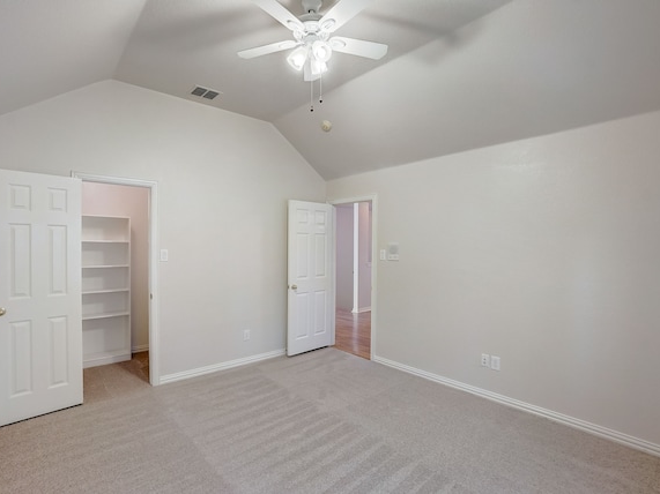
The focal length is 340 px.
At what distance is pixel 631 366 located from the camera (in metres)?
2.55

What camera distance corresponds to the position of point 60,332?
276 centimetres

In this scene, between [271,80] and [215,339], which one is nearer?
[271,80]

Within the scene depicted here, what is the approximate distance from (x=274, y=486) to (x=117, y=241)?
3.50m

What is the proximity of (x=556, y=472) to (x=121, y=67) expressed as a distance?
4452 millimetres

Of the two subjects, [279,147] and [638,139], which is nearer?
[638,139]

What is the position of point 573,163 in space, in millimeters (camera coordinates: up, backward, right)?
(671, -2788, 1943)

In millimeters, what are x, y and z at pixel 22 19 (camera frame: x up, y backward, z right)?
(1143, -1623, -1540)

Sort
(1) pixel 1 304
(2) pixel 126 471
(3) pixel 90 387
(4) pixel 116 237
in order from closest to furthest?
(2) pixel 126 471, (1) pixel 1 304, (3) pixel 90 387, (4) pixel 116 237

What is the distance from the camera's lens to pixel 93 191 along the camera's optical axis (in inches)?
163

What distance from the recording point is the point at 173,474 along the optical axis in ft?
6.74

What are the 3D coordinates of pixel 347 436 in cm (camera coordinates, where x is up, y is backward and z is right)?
(-141, -252, 12)

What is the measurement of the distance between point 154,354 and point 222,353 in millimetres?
745

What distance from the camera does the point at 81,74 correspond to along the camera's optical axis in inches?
104

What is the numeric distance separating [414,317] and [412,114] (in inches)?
84.5

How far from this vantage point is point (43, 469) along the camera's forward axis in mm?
2063

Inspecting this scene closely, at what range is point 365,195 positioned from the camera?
14.2ft

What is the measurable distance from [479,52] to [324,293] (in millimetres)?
3241

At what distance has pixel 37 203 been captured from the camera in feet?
8.64

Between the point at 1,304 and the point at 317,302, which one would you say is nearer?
the point at 1,304

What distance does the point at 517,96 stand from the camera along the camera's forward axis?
2691 mm

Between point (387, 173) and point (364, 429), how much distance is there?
2.76 metres

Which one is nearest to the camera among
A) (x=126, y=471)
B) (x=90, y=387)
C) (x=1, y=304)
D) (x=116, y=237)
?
(x=126, y=471)
